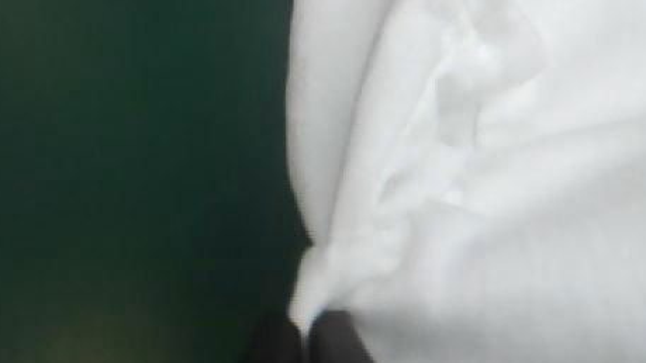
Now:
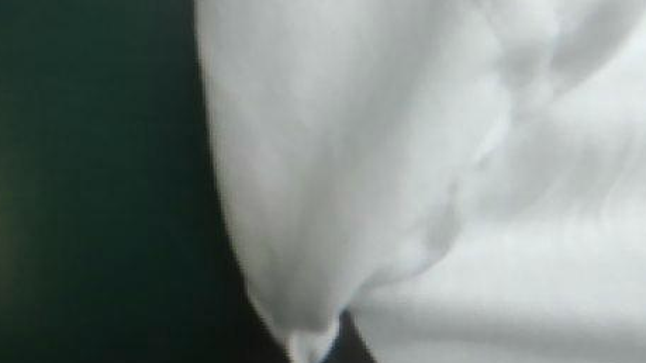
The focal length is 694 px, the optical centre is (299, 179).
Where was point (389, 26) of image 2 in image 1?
out of view
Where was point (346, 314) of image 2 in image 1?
moved
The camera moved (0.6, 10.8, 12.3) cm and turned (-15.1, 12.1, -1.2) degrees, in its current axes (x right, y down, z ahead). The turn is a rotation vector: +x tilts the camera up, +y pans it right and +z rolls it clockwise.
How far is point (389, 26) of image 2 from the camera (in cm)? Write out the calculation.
In image 1: out of view, so can't triangulate
Estimated depth ≈ 12.3 cm
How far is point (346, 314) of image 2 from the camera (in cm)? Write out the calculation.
In image 1: it moved, so can't triangulate
Estimated depth ≈ 11.5 cm
